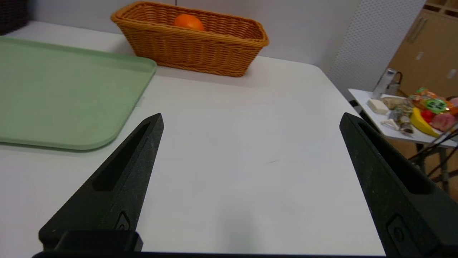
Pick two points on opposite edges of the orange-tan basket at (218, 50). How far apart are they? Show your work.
Actual size ≈ 25.4 cm
Opposite edges: (119, 27), (259, 51)
Apparent size = √((259 - 119)² + (51 - 27)²) = 142 px
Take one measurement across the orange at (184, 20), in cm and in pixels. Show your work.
Actual size ≈ 5.7 cm
Opposite edges: (175, 18), (202, 24)
Apparent size = √((202 - 175)² + (24 - 18)²) = 28 px
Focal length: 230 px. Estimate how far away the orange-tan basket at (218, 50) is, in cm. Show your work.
Distance = focal length × actual size / apparent size = 230 × 25.4 / 142 = 41.1 cm
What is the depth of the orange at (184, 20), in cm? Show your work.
Distance = focal length × actual size / apparent size = 230 × 5.7 / 28 = 46.8 cm
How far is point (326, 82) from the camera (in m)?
0.562
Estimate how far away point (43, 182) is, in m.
0.221
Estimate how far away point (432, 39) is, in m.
2.474
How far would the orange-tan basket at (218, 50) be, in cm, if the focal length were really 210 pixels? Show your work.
Distance = focal length × actual size / apparent size = 210 × 25.4 / 142 = 37.6 cm
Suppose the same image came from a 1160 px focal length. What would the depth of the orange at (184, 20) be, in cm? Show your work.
Distance = focal length × actual size / apparent size = 1160 × 5.7 / 28 = 236.1 cm
